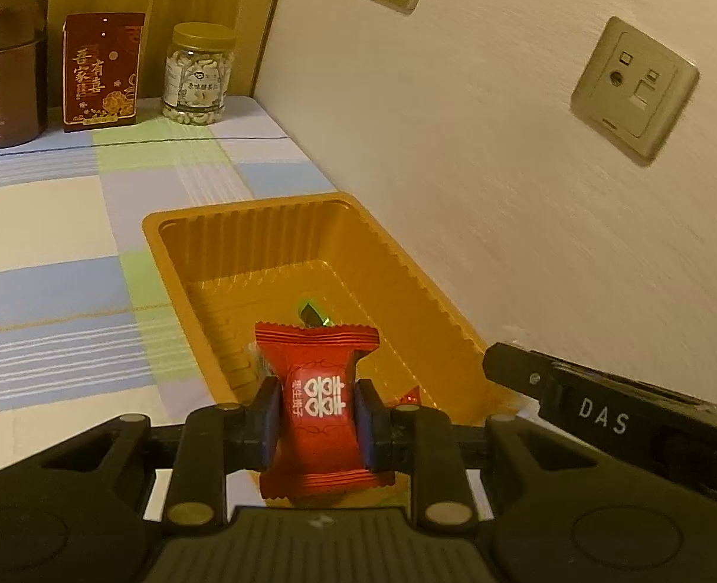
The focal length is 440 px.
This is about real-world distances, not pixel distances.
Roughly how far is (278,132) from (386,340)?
15.36 inches

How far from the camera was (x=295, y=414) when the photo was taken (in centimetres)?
13.6

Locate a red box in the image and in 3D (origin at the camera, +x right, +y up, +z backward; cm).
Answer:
(102, 70), at (-31.9, 28.2, -44.0)

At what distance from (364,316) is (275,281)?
0.090 metres

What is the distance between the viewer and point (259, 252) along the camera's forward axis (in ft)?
1.312

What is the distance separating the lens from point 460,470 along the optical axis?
0.249 feet

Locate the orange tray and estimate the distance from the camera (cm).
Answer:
(238,220), 36.8 cm

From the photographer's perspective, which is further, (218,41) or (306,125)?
(306,125)

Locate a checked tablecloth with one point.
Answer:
[37, 274]

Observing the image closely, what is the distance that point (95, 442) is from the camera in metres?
0.078

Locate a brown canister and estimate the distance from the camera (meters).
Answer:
[7,70], 0.352 meters

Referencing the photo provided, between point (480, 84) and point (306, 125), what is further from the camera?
point (306, 125)

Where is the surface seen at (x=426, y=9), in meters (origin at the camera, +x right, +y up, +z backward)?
(0.077, 0.292, -0.391)

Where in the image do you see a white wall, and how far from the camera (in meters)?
[509, 173], 0.369 meters

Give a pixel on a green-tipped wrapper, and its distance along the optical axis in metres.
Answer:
(311, 313), 0.347 metres

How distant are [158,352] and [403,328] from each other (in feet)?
0.684

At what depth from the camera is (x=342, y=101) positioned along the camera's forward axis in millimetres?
527

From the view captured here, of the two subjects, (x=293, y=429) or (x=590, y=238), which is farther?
(x=590, y=238)

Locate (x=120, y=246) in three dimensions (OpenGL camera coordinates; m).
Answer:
(-0.223, 0.042, -0.373)

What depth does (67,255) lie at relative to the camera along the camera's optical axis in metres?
0.343

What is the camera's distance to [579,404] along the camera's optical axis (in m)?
0.130

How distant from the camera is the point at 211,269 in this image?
37.5 centimetres

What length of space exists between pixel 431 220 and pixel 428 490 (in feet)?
1.327
